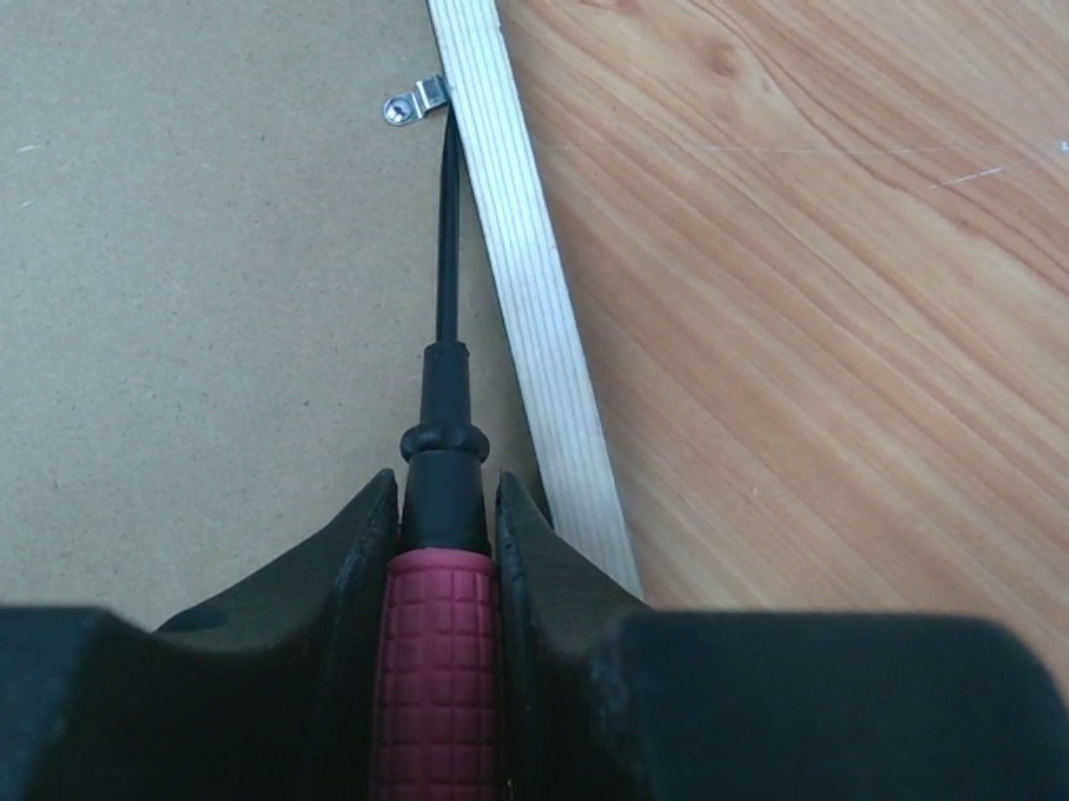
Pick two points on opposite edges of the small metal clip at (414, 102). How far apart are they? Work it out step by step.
Real size ~ 1.7 cm
Endpoints: (385, 119), (444, 86)
Apparent size = sqrt((444 - 385)**2 + (119 - 86)**2) = 68 px
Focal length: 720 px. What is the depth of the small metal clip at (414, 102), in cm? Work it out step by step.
Depth = focal length * real size / apparent size = 720 * 1.7 / 68 = 18.0 cm
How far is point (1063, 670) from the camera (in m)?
0.157
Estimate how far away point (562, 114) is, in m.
0.178
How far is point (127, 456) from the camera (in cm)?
16.9
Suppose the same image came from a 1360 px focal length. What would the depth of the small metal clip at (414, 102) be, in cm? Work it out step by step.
Depth = focal length * real size / apparent size = 1360 * 1.7 / 68 = 34.0 cm
